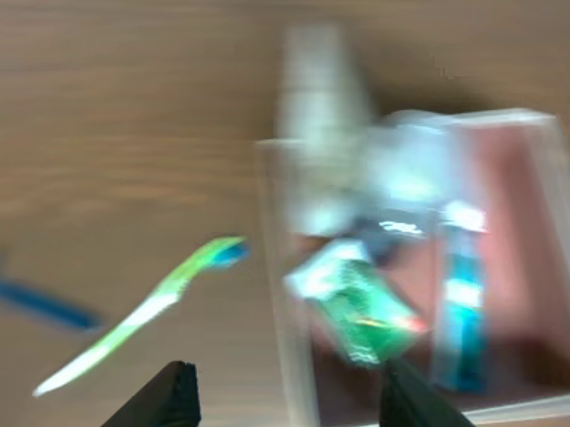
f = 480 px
I'd like the distance from the camera to the surface at (376, 43). (in meters) Format: JSON -> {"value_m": 0.457}
Would you say the surface at (75, 15) or the surface at (388, 223) is farther from the camera? Format: JSON -> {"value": "surface at (75, 15)"}
For this image, is the camera closer to the surface at (492, 157) or not, when compared with the surface at (93, 55)? Format: JSON -> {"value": true}
Distance of the surface at (466, 50) from camera < 0.2 m? Format: JSON -> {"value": false}
depth of the surface at (476, 94)
(in meters) Format: JSON -> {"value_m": 0.440}
